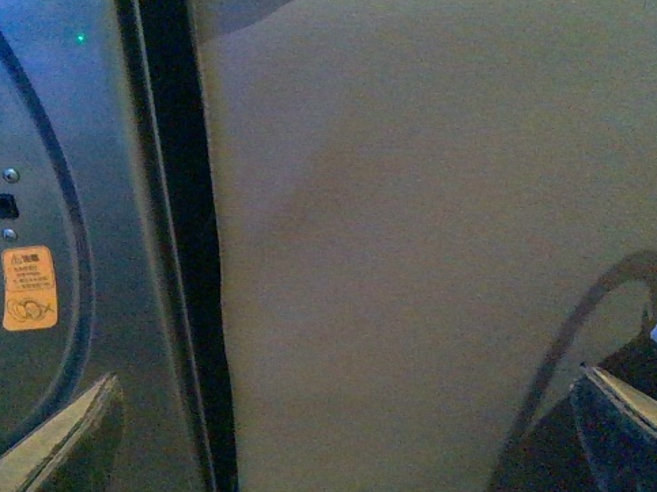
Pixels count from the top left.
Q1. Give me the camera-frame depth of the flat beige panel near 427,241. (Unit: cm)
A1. That's 33.3 centimeters.

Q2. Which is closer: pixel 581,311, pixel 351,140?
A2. Pixel 351,140 is closest.

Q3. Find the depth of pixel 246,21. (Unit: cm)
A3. Its depth is about 27.4 centimeters.

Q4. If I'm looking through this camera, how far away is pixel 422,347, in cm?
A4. It's 37.4 centimeters away.

